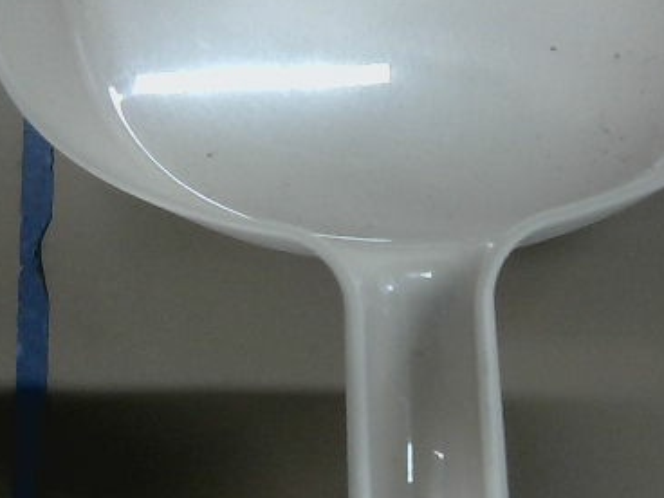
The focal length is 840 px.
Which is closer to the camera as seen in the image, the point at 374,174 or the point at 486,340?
the point at 486,340

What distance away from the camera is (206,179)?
243 mm

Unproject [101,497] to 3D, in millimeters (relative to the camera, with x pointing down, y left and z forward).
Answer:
(77, 71, 258)

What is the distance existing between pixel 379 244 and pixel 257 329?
9.5 cm

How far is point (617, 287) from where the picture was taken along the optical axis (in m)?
0.253

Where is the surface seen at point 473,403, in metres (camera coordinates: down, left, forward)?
(0.029, -0.027, 0.157)

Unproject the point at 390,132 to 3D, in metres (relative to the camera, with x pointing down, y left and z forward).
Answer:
(-0.034, -0.017, 0.246)

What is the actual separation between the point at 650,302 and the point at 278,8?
143 mm

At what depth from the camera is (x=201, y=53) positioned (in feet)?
0.839

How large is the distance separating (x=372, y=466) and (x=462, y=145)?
0.382 feet

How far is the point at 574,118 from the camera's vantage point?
0.797 feet

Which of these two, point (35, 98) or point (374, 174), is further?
point (374, 174)

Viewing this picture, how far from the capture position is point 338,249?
0.171 metres

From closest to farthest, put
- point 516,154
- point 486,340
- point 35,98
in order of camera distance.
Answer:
point 486,340 < point 35,98 < point 516,154

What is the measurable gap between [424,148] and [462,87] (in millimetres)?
23

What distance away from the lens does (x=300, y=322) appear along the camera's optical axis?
10.18 inches

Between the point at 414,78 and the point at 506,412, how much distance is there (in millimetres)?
104

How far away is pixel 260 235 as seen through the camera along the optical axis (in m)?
0.182

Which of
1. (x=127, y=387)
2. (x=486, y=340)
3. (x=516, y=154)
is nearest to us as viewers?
(x=486, y=340)

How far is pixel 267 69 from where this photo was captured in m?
0.254

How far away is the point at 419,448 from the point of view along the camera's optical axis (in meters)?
0.160

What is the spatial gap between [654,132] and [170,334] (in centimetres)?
15.5
